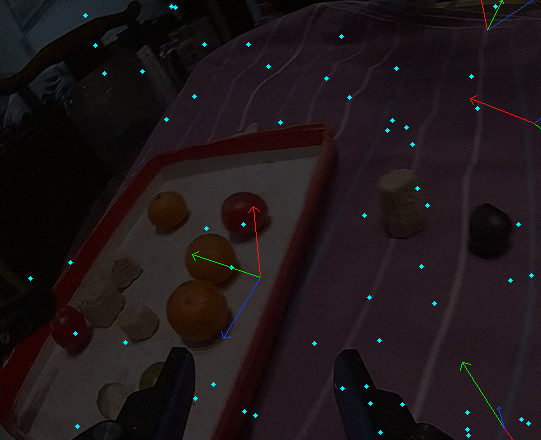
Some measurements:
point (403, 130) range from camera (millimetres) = 308
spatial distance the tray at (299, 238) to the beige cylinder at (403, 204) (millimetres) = 64
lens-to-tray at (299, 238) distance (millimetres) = 223
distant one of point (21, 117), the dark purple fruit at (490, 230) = point (21, 117)
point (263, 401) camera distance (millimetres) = 178
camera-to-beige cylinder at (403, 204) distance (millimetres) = 216
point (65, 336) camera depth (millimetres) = 245
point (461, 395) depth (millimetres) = 142
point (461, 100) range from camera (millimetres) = 317
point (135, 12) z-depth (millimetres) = 845
